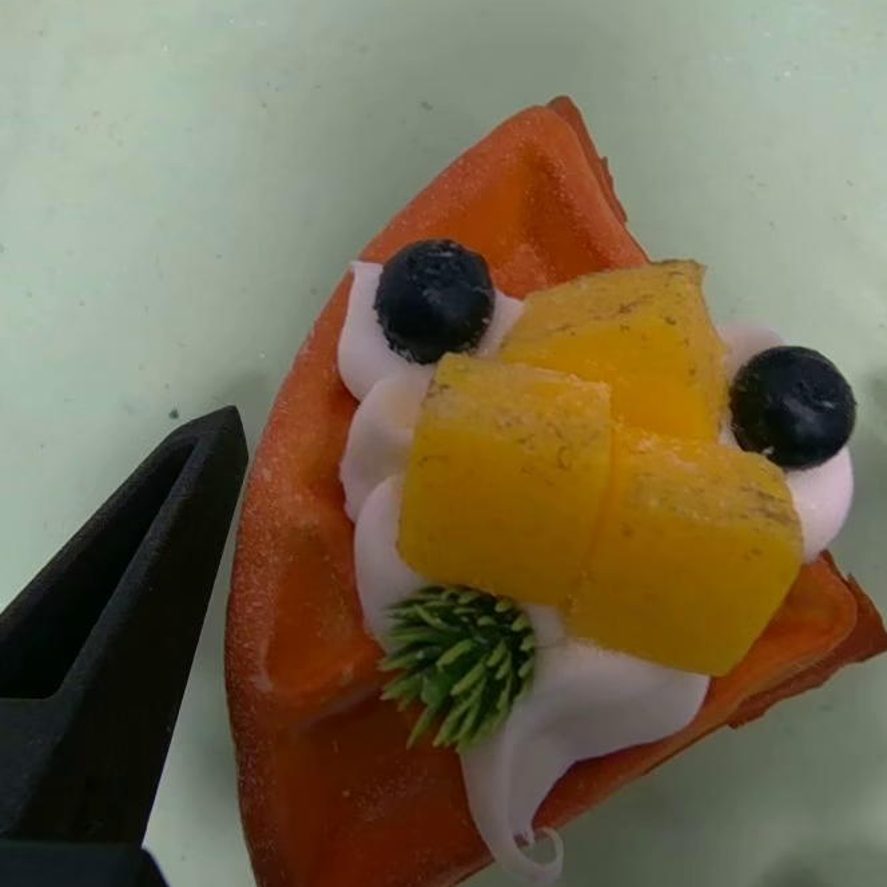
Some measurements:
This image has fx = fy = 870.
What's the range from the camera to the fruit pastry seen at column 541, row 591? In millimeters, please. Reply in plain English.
84 mm from the camera.
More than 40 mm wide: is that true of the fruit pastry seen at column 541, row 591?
yes
